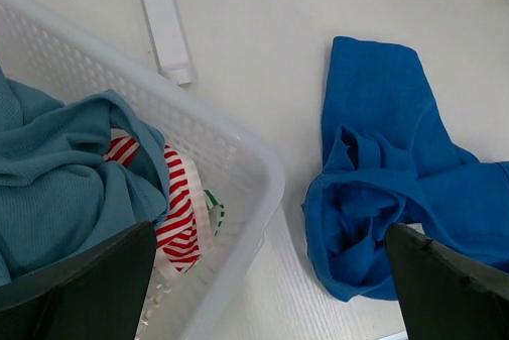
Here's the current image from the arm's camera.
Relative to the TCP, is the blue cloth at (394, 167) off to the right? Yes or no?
yes
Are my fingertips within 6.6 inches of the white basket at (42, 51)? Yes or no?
no
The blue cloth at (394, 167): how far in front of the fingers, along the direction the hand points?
In the gripper's forward direction, the gap from the tips to the blue cloth at (394, 167) measures 17 centimetres.
